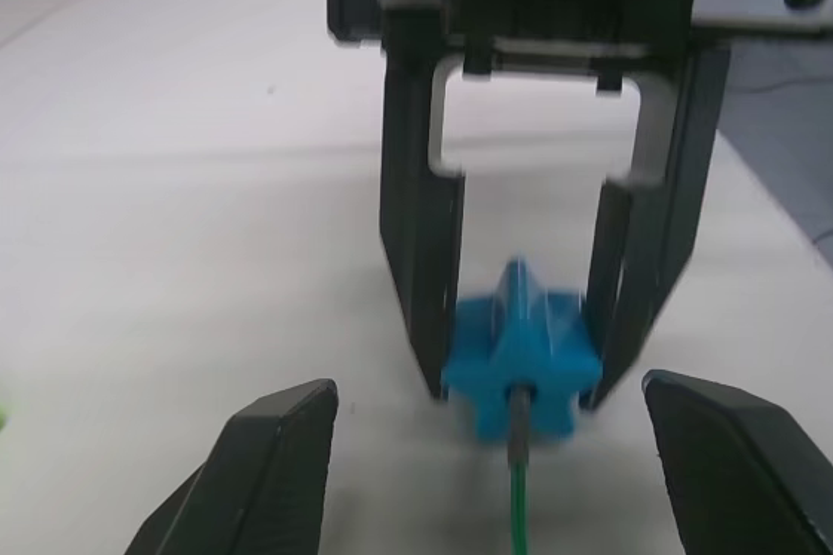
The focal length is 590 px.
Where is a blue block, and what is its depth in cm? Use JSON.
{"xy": [520, 336], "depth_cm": 11.7}
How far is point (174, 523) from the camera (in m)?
0.061
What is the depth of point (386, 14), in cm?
10.1
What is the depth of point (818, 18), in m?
0.091
